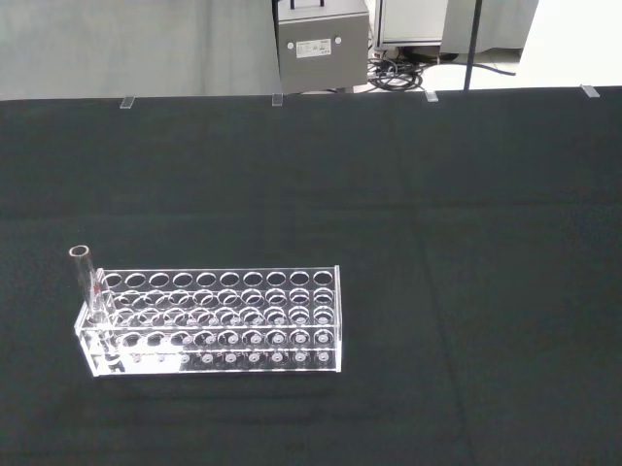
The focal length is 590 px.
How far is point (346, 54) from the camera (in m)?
2.104
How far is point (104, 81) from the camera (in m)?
1.876
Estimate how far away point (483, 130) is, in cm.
96.6
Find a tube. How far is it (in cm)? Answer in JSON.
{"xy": [84, 279], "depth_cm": 54.0}
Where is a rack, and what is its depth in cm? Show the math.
Pixel: (224, 360)
Edges: (77, 319), (341, 323)
Size in the image = √((341 - 77)² + (323 - 319)²) = 264 px
Physical size ≈ 25.1 cm
Distance from the camera = focal length · physical size / size in the image = 590 · 25.1 / 264 = 56.1 cm
